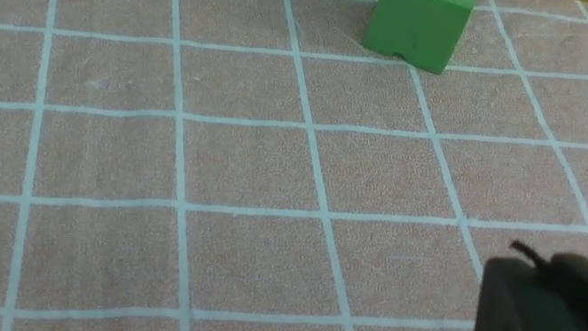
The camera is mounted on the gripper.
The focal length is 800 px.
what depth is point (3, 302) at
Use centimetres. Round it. Roughly 22 centimetres from the viewpoint.
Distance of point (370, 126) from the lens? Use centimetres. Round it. It's roughly 30 centimetres from the lens.
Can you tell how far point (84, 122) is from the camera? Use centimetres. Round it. It's about 27 centimetres away.
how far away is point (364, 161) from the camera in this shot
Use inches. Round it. Maybe 11 inches.
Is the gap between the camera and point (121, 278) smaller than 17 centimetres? No.
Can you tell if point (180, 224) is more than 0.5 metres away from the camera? No.
